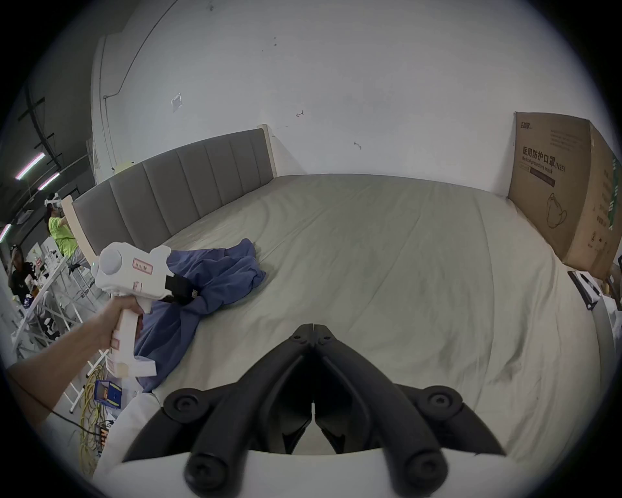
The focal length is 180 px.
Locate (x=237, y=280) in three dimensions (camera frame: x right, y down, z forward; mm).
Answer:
(-144, 62, 339)

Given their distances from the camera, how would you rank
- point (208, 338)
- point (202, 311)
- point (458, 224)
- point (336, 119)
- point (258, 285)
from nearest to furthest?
point (208, 338) → point (202, 311) → point (258, 285) → point (458, 224) → point (336, 119)

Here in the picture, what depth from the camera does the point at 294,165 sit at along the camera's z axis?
3.787 ft

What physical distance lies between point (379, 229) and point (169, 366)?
0.547m

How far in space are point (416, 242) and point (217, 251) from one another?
0.496 meters

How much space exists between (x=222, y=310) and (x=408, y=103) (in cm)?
111.9

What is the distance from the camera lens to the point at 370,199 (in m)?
0.638

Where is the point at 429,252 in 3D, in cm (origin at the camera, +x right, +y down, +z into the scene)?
(26.4, 0.7, 35.7)

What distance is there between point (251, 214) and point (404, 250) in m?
0.538

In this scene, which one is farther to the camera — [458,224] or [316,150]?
[316,150]

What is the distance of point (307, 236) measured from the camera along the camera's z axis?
0.478 m

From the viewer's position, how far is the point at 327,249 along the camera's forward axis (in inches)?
16.57

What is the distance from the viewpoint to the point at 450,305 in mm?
241

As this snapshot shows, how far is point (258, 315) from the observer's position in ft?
0.960

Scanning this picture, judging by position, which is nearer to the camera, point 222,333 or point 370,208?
point 222,333

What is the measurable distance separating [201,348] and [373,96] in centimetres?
117.3

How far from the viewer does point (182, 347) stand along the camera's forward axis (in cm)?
23.7

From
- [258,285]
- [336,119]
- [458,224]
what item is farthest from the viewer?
[336,119]

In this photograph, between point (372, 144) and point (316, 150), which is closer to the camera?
point (372, 144)

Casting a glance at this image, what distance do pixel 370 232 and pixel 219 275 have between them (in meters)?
0.370

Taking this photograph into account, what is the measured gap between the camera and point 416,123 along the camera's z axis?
27.20 inches

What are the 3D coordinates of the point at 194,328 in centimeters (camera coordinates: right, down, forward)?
(-21.0, 14.4, 27.1)

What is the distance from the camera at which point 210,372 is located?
0.209 meters
